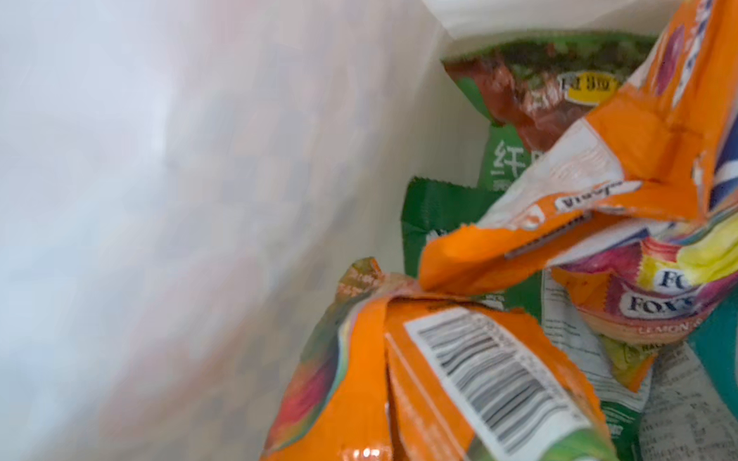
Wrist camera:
[request] Which one is more distant from the lens: the green packet @ (537, 68) or the point at (342, 429)?
[reply] The green packet @ (537, 68).
[request] Depth reading at the point at (715, 336)?
[reply] Approximately 14.9cm.
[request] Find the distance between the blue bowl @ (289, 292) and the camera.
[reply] Not in frame.
